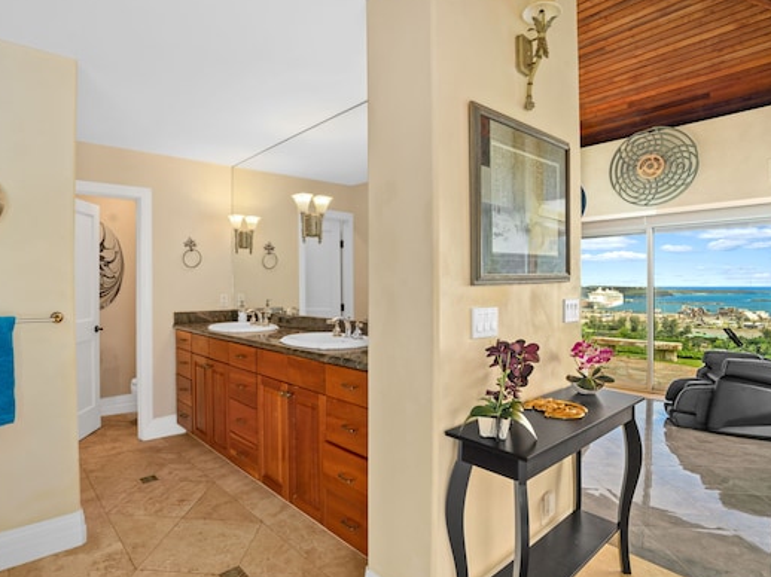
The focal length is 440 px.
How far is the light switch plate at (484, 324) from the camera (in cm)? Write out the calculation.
Edge pixels: (484, 307), (484, 338)
Physical span ≈ 11.8 cm
Span in pixels = 338 − 307 = 31 px
Depth = focal length × physical span ÷ span in pixels = 440 × 11.8 ÷ 31 = 167.5 cm
